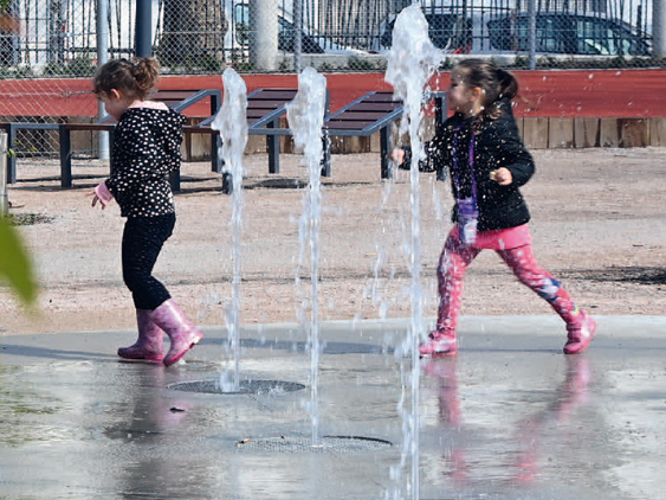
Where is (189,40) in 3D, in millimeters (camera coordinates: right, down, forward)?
(-2261, -3298, 53298)

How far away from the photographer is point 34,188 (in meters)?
39.4

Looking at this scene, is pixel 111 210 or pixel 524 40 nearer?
pixel 111 210

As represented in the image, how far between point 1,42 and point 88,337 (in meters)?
28.8

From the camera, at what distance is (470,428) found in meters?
12.3

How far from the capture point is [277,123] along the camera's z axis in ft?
138

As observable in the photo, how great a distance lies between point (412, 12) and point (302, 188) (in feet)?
76.1

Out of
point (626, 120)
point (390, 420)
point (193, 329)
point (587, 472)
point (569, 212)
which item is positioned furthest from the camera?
point (626, 120)

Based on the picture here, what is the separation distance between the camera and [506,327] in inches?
713

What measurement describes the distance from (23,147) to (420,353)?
31.4 meters

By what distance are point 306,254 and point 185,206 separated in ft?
28.5

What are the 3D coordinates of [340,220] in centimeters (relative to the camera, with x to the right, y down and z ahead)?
(7, -27, 3186)

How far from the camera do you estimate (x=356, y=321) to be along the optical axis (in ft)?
61.4

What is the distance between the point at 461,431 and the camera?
1219cm

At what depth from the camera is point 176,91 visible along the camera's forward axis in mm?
42859

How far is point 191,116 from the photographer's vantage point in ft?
163

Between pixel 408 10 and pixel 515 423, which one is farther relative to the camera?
pixel 408 10

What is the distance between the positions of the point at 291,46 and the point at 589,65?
5365mm

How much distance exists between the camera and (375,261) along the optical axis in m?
25.6

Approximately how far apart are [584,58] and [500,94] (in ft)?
128

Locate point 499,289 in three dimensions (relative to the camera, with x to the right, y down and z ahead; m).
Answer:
(1.11, 0.26, 22.48)

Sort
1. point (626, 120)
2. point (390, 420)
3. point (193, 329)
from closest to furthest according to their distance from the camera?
point (390, 420), point (193, 329), point (626, 120)

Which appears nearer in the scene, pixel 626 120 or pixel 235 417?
pixel 235 417
